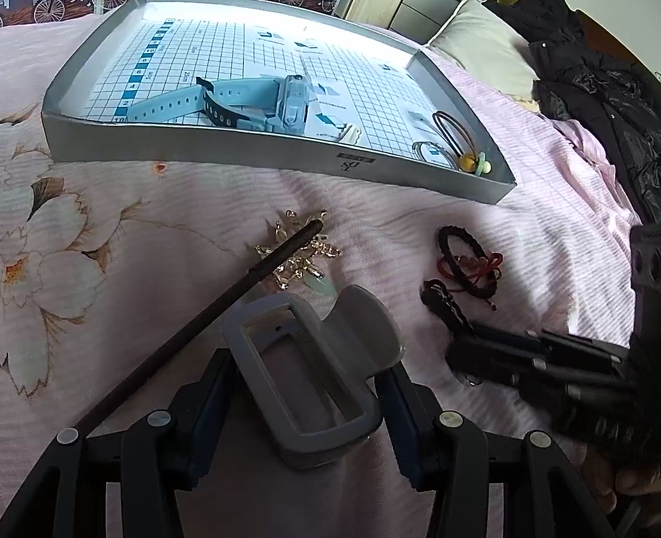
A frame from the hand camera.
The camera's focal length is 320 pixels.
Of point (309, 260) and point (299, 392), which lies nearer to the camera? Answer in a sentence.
Comparing point (309, 260) and point (299, 392), the smaller distance from the camera belongs to point (299, 392).
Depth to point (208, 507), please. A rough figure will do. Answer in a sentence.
By my estimate, point (208, 507) is 8 centimeters from the camera.
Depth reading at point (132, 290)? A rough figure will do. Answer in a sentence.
The distance from the camera to point (132, 290) comes out to 11 centimeters.
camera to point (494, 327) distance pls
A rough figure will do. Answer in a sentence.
The range from the camera to point (494, 327) is 17 centimeters.
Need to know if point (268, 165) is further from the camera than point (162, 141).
yes
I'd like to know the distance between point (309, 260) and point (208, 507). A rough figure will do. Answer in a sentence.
A string stretched from point (309, 260) to point (208, 507) would measure 12 centimeters.
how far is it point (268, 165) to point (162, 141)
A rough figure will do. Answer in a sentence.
The real-world distance between point (268, 165) and point (162, 141) is approximately 6 centimeters.
